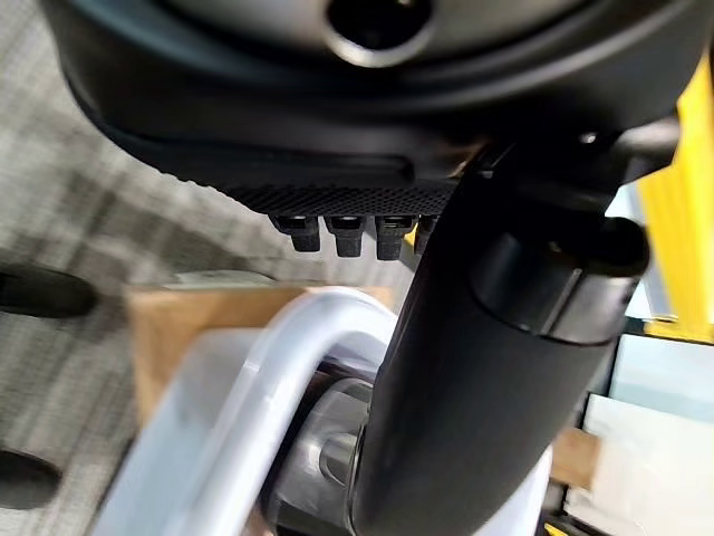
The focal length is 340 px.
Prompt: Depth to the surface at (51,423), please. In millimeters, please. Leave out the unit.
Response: 496

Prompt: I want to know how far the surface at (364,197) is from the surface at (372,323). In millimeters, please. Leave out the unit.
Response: 150

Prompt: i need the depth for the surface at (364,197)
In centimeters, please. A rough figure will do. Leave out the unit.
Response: 8

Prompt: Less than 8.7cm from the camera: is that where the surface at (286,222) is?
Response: no

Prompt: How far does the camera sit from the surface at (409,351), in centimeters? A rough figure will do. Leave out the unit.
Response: 7

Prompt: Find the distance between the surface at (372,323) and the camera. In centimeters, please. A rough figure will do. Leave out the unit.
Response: 22

